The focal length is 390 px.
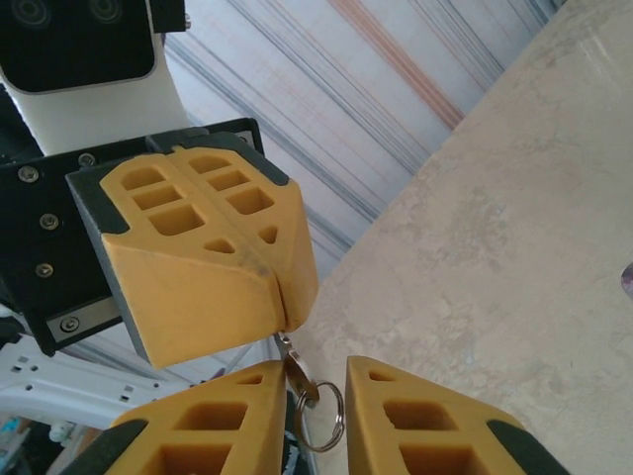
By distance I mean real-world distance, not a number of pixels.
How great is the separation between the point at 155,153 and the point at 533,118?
520 millimetres

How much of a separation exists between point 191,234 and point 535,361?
33.0cm

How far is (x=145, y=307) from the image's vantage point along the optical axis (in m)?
0.078

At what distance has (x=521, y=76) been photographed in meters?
0.572

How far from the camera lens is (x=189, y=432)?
0.061 metres

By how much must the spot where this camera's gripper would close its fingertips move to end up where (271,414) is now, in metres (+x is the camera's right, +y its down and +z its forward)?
(-0.009, -0.005, -0.027)

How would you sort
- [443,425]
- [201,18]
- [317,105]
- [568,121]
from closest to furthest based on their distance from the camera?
[443,425], [568,121], [201,18], [317,105]

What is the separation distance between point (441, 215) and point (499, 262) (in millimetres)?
140

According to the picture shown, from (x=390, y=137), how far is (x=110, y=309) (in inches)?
24.60

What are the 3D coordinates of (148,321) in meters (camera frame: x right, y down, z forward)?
(-0.035, 0.018, 0.080)

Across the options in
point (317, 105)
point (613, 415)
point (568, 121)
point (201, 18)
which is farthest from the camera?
point (317, 105)

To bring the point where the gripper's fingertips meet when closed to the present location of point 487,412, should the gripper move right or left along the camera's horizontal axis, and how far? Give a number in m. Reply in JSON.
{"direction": "right", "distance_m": 0.028}

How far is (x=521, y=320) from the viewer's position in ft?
1.139

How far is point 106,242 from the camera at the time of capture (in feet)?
0.247

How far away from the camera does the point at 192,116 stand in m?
0.613

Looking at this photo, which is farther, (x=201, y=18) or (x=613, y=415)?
(x=201, y=18)

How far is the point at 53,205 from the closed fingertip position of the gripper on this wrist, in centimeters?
9.3

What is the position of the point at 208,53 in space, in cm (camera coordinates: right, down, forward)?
(-16.8, -27.8, 58.6)

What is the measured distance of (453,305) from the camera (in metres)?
0.421

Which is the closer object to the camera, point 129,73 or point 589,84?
point 129,73

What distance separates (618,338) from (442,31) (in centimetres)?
55.1

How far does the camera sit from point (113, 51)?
10.8 cm

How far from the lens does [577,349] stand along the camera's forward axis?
297mm

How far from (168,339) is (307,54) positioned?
0.618 metres

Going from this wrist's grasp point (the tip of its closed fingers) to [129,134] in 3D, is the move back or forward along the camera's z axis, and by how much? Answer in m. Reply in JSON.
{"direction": "forward", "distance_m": 0.030}

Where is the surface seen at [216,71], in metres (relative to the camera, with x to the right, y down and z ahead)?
(-0.159, -0.255, 0.596)

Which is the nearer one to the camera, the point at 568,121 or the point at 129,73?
the point at 129,73
